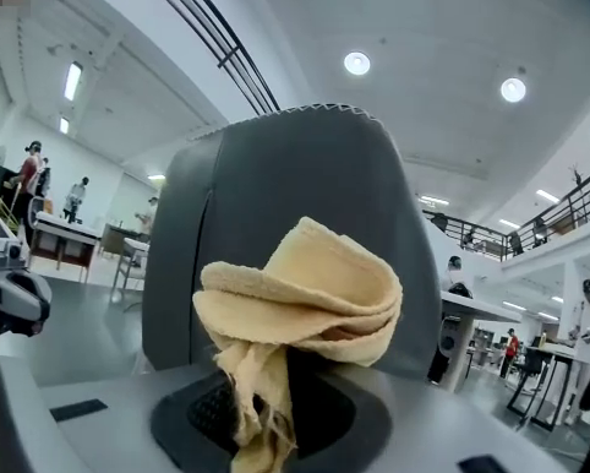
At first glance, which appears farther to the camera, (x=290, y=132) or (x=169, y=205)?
(x=169, y=205)

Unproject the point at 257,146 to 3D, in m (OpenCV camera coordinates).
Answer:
(-0.029, -0.074, 0.144)

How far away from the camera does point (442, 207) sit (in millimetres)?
7008

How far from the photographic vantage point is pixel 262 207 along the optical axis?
0.425 ft

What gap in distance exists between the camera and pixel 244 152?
149mm

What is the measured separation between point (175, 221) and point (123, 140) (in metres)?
5.744

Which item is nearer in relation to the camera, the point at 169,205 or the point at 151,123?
the point at 169,205

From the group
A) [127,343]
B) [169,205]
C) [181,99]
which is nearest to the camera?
[169,205]

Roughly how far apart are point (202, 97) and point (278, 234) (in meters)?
2.688

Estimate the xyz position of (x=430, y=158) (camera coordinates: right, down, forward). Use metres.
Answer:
(4.723, -2.799, 5.644)

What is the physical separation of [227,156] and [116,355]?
1122 mm

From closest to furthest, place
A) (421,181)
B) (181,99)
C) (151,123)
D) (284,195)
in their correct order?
1. (284,195)
2. (181,99)
3. (151,123)
4. (421,181)

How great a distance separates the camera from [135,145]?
3.543 metres

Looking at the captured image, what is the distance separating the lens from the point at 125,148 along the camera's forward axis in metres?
3.742

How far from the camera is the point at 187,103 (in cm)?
226.1

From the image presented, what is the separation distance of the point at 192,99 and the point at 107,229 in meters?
3.314

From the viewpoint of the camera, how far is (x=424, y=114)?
4334 millimetres

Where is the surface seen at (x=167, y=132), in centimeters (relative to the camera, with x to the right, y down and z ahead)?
(-247.8, -214.3, 301.2)

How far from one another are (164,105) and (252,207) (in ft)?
12.060

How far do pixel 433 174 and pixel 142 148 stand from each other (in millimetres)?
9217

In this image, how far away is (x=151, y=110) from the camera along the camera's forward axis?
2.414 metres

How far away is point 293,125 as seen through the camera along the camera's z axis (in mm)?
134

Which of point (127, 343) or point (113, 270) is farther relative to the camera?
point (113, 270)
